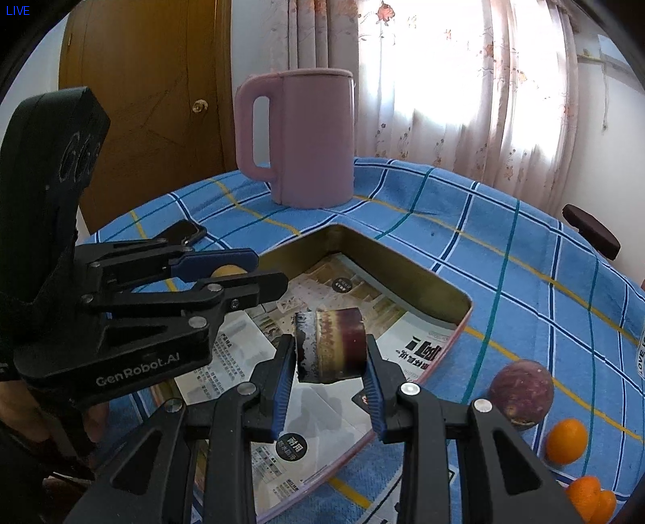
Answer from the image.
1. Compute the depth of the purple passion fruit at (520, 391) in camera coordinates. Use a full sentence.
From the lens, the purple passion fruit at (520, 391) is about 10.3 centimeters away.
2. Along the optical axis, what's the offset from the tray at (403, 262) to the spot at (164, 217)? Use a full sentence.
The spot at (164, 217) is more remote from the camera than the tray at (403, 262) by 13.0 centimeters.
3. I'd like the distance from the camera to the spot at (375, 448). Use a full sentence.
The depth of the spot at (375, 448) is 12.1 centimeters.
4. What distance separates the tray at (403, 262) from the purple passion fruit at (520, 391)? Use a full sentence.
As the crow flies, the tray at (403, 262) to the purple passion fruit at (520, 391) is 13.3 centimeters.
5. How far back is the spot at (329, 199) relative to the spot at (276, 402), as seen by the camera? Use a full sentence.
With the spot at (276, 402) set to zero depth, the spot at (329, 199) sits at 29.1 centimeters.
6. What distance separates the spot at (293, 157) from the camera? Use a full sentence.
The estimated depth of the spot at (293, 157) from the camera is 32.2 centimeters.
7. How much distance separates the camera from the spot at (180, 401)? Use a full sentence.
Along the camera's viewing axis, the spot at (180, 401) is 6.4 centimeters out.
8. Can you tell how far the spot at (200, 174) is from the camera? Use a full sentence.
The camera's distance to the spot at (200, 174) comes out to 87.3 centimeters.
